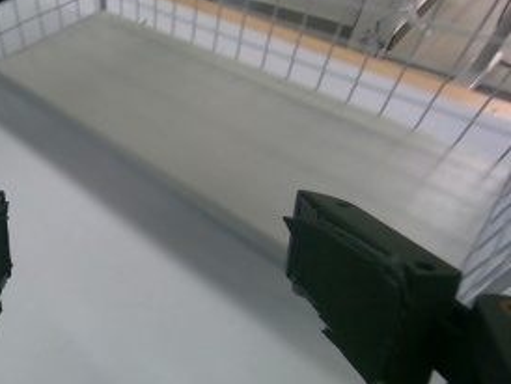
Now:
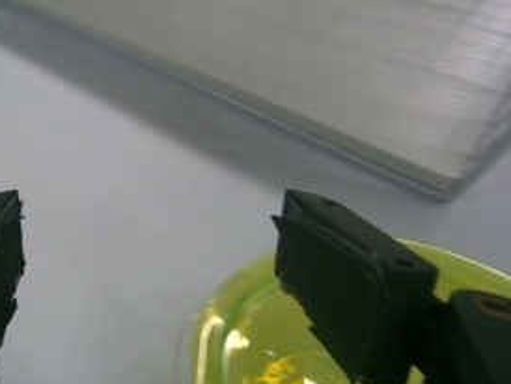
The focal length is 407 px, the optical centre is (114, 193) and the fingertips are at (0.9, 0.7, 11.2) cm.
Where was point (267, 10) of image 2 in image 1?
[262, 133]
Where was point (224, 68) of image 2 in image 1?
[219, 188]
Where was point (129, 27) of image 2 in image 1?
[133, 135]
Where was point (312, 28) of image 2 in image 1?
[302, 157]
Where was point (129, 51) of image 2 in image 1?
[132, 158]
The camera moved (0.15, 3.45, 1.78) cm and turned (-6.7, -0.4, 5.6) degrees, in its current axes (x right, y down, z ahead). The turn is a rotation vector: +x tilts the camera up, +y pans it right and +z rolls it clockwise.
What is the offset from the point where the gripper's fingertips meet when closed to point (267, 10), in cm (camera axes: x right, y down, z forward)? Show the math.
Same point in image 1: (262, 133)
Lens distortion: small
Corrected for the turn = (262, 133) rotated by (6.7, 0.4, -5.6) degrees = (260, 68)
Shift in y = 68 - 10 = 58 px
Pixels from centre = 68 - 193 = -125 px
Depth = (focal length * move down - pixels from centre * move ahead) / shift = (407 * 3.45 - (-125) * 1.78) / 58 = (1404.15 - (-222.5)) / 58 = 1626.65 / 58 = 28.0 cm
Right of the camera ~ 10.6 cm
Down from the camera ~ -12.7 cm
From the fingertips = (right, down, depth) - fingertips = (10.6, -12.7, 28.0) - (0.9, 0.7, 11.2) = (9.7, -13.4, 16.8) cm
If I closed now, would that point be between the fingertips? no
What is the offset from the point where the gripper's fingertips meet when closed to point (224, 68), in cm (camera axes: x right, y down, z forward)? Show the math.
Same point in image 1: (219, 188)
Lens distortion: small
Corrected for the turn = (219, 188) rotated by (6.7, 0.4, -5.6) degrees = (220, 130)
Shift in y = 130 - 68 = 62 px
Pixels from centre = 130 - 193 = -63 px
Depth = (focal length * move down - pixels from centre * move ahead) / shift = (407 * 3.45 - (-63) * 1.78) / 62 = (1404.15 - (-112.14)) / 62 = 1516.29 / 62 = 24.5 cm
Right of the camera = (x - centre x) * depth / focal length = (224 - 114) * 24.5 / 407 = 6.6 cm
Down from the camera = (y - centre y) * depth / focal length = (68 - 193) * 24.5 / 407 = -7.5 cm
From the fingertips = (right, down, depth) - fingertips = (6.6, -7.5, 24.5) - (0.9, 0.7, 11.2) = (5.7, -8.2, 13.3) cm
If I closed now, would that point be between the fingertips? no
